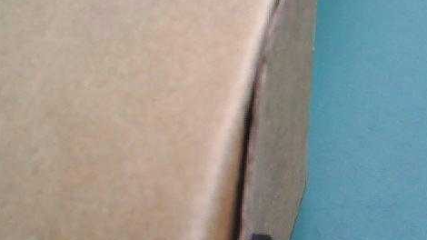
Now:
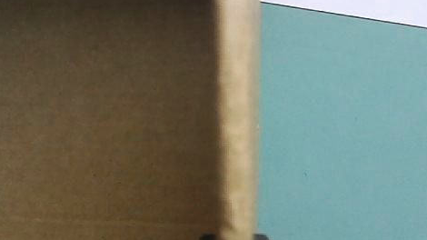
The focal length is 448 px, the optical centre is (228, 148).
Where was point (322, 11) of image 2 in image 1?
out of view
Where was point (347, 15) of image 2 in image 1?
out of view
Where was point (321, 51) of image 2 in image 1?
out of view
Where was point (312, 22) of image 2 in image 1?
out of view
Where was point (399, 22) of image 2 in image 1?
out of view
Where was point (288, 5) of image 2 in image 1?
out of view
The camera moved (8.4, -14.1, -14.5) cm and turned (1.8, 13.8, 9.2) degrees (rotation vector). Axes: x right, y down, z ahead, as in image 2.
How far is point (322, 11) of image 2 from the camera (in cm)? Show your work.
Match in image 1: out of view, so can't triangulate
Depth ≈ 53.3 cm
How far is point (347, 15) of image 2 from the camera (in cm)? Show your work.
Match in image 1: out of view, so can't triangulate
Depth ≈ 53.0 cm
